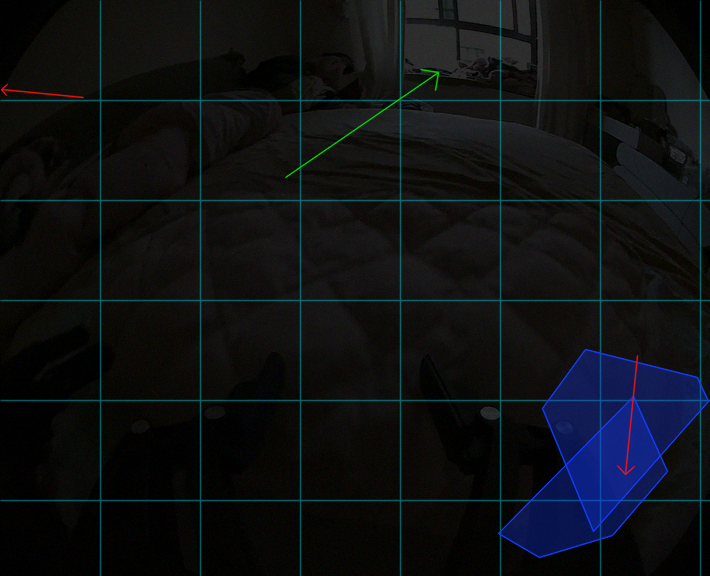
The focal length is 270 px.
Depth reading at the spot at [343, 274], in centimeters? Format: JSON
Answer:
{"answer_cm": 17}
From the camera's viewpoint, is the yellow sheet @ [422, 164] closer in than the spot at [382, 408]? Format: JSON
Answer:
{"answer": false}
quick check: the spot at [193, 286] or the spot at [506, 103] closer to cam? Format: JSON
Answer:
{"answer": "spot at [193, 286]"}
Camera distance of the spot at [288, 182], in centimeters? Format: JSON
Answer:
{"answer_cm": 52}
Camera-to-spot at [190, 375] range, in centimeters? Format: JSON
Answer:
{"answer_cm": 13}
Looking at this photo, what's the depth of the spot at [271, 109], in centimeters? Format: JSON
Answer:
{"answer_cm": 86}
